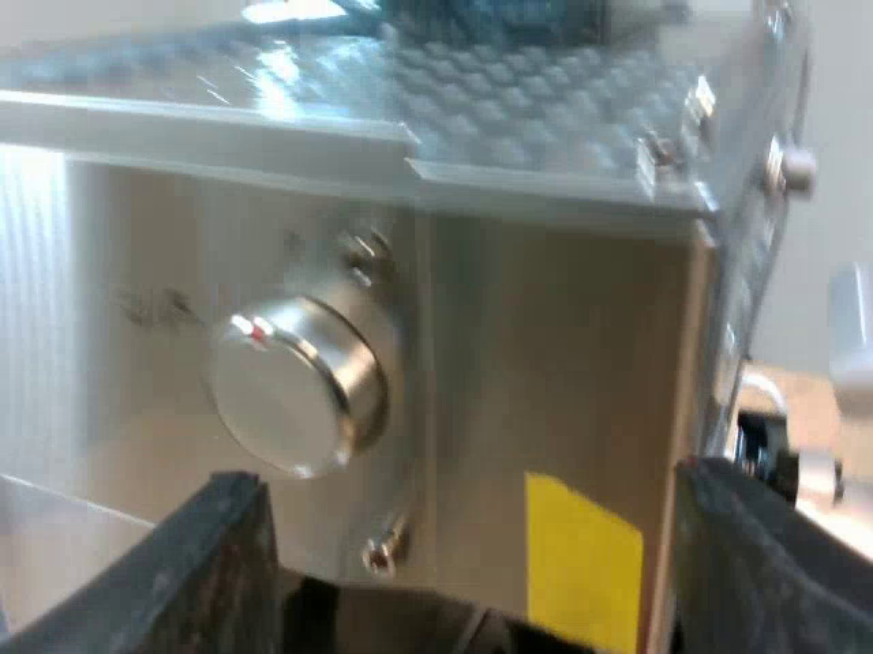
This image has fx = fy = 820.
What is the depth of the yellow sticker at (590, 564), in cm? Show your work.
True span ≈ 2.6 cm
Endpoints: (527, 564), (643, 564)
Span in the image = 643 - 527 = 116 px
Distance from the camera = focal length · true span / span in the image = 820 · 2.6 / 116 = 18.4 cm
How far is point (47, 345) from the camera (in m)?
0.222
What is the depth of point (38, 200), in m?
0.202
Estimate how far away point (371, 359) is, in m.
0.176
